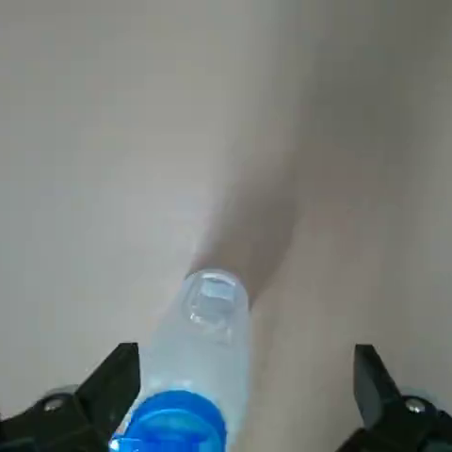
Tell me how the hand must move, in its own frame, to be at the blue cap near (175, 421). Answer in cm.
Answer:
It's 4.8 cm left, 7.1 cm down and 5.2 cm forward in the gripper's frame.
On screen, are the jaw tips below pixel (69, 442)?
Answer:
No.
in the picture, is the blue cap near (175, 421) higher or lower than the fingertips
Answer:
In the picture, the blue cap near (175, 421) appears lower than the fingertips.
